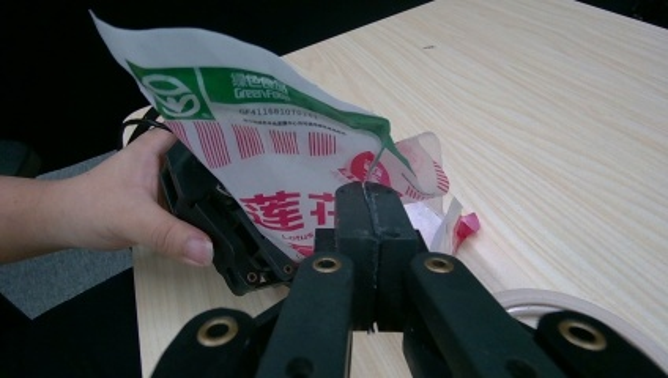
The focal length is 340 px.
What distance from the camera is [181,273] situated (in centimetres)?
26.0

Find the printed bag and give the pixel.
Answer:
(268, 148)

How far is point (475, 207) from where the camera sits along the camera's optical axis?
263mm

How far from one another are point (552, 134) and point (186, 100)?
30.6 cm

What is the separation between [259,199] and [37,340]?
1.275ft

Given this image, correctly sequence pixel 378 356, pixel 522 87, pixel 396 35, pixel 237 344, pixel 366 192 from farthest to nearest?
pixel 396 35 > pixel 522 87 > pixel 378 356 > pixel 366 192 > pixel 237 344

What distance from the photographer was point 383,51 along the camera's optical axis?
0.44 m

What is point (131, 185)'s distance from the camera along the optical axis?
20.1 cm

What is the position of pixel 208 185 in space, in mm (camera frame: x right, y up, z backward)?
(-69, 2, -190)

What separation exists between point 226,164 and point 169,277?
6.98 inches

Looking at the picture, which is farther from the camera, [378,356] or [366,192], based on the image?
[378,356]

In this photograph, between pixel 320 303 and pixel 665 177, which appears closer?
pixel 320 303

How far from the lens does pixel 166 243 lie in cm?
19.1

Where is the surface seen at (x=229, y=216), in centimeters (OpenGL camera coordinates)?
(-5.9, -1.6, -19.4)

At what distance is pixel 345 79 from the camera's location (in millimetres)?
406

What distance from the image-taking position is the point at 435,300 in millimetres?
62

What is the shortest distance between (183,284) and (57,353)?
214 millimetres

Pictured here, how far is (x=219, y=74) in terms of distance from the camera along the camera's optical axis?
0.11 metres
